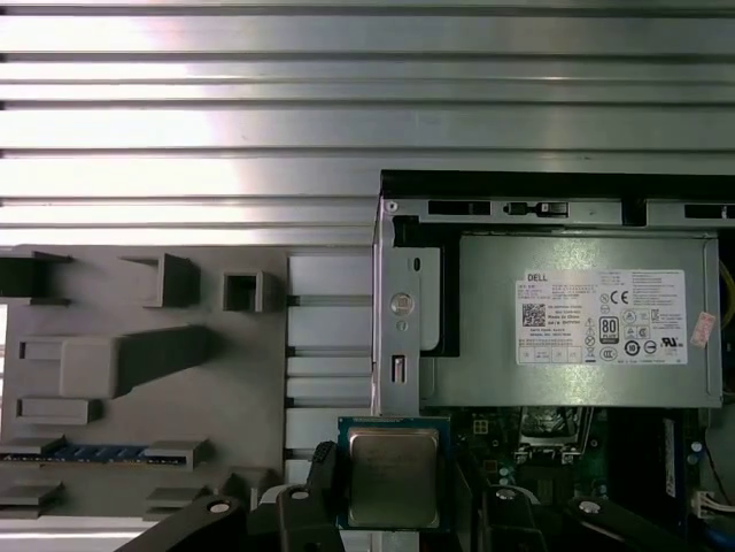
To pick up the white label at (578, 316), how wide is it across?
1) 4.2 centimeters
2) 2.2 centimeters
1) 4.2 centimeters
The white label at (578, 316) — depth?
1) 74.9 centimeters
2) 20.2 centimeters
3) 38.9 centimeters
2) 20.2 centimeters
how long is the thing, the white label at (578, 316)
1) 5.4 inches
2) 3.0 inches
2) 3.0 inches
